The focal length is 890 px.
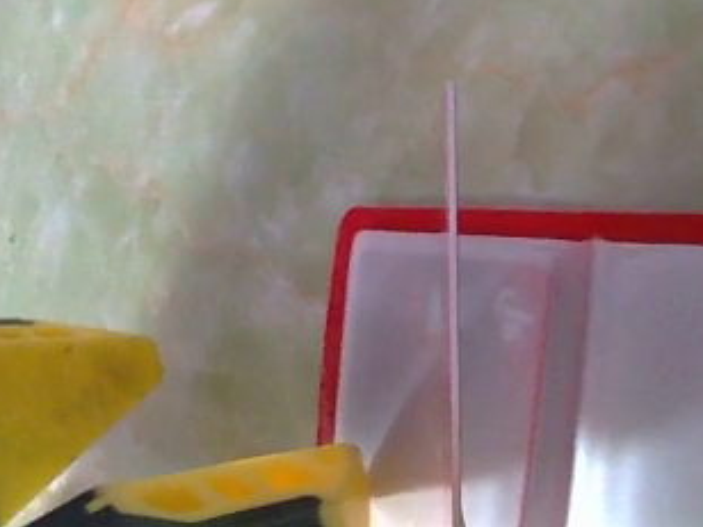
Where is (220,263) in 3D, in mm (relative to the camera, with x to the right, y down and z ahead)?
(-38, 0, 268)

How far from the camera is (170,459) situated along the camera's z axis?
276 millimetres

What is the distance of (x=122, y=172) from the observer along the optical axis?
0.320 metres

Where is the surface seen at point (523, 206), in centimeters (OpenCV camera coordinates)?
(3.7, -1.2, 18.5)

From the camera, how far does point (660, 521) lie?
0.501ft

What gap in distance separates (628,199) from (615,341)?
2.7 cm

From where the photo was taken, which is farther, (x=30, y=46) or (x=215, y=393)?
(x=30, y=46)

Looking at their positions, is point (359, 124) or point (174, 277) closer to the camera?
point (359, 124)

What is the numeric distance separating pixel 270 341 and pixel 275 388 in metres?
0.013

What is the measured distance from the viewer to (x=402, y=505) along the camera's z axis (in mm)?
199

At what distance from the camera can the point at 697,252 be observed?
154 millimetres

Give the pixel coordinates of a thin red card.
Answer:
[453,325]

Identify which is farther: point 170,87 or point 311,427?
point 170,87

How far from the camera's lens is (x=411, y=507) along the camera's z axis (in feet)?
0.645

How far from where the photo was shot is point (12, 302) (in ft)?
1.240

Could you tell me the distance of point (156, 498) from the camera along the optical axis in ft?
0.515

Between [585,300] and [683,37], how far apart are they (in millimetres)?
53

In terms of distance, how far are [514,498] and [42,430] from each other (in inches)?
5.51
